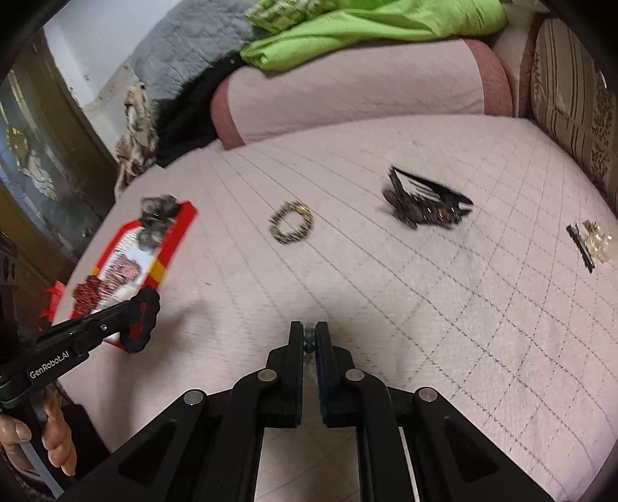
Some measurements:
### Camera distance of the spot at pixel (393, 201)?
The spot at pixel (393, 201) appears at a camera distance of 0.223 m.

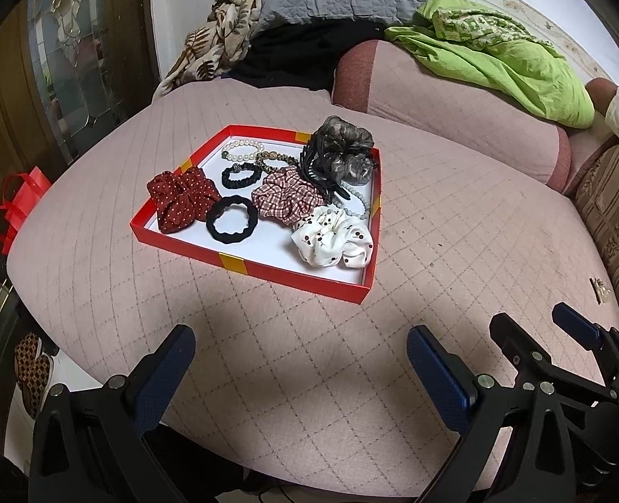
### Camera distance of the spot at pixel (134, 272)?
The spot at pixel (134, 272) appears at a camera distance of 0.226 m.

